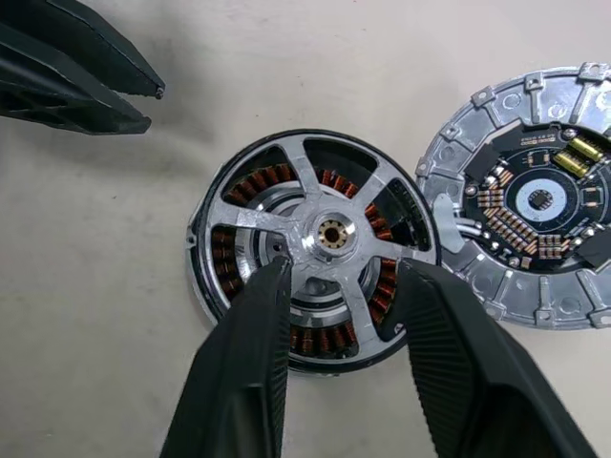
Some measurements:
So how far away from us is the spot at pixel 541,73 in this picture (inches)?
5
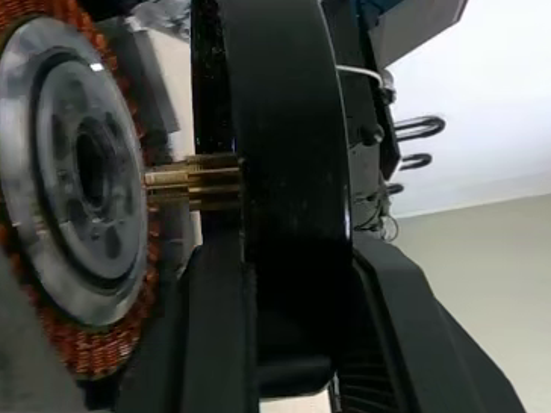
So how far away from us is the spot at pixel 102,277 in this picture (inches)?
4
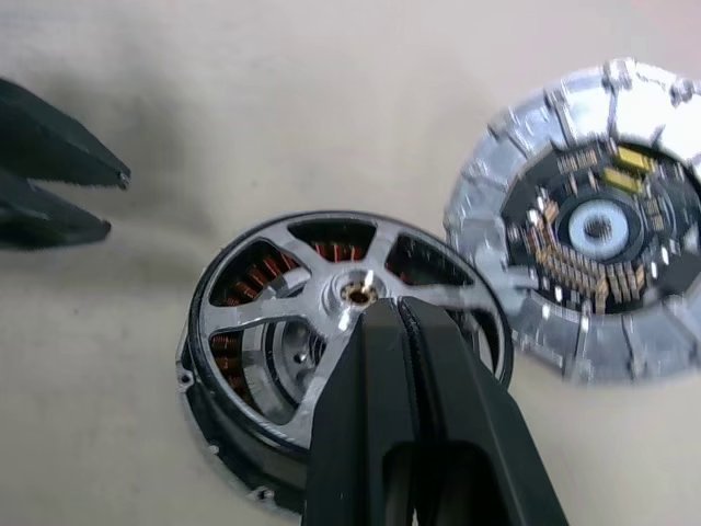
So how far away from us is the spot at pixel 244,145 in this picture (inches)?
7
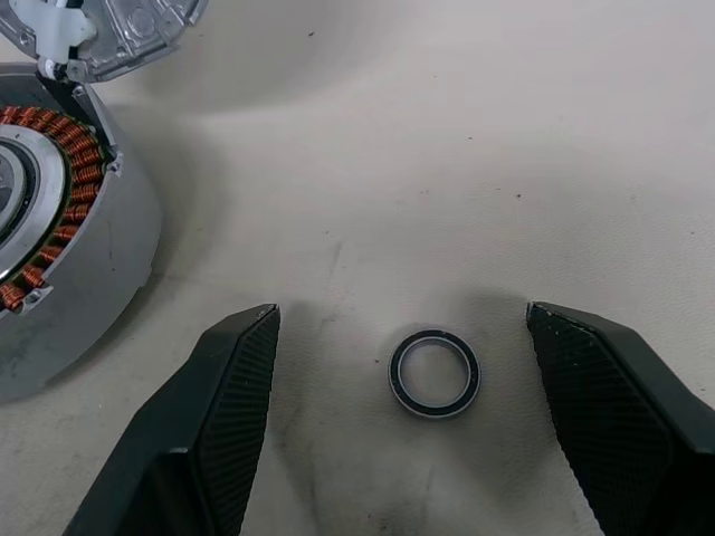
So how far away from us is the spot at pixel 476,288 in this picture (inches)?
4
